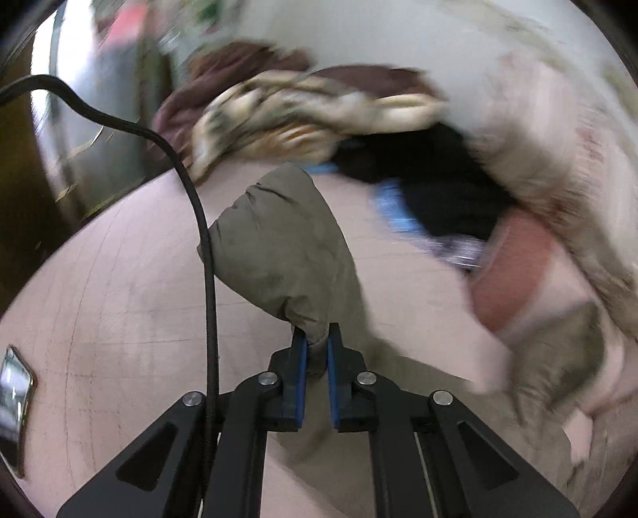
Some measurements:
Q1. The pink cover at (120, 303) — depth? Answer in inches. Roughly is fine.
A1. The estimated depth of the pink cover at (120, 303) from the camera is 8 in.

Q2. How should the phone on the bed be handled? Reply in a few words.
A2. Gently, without pressing the screen.

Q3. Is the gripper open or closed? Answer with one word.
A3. Closed

Q4. Checking: how far is the spot at pixel (476, 279) from my camera right now? Answer in inches. Roughly is fine.
A4. The spot at pixel (476, 279) has a depth from the camera of 15 in.

Q5. Taking depth into account, what's the distance between the spot at pixel (248, 399) and the pink cover at (120, 303)? Answer in inches. Roughly is fine.
A5. Taking depth into account, the spot at pixel (248, 399) and the pink cover at (120, 303) are 9 in apart.

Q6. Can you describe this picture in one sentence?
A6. A black gripper holds part of a grey-green cloth over a bed with a pale pink cover, with pillows and piles of fabric around it and a phone at the left edge.

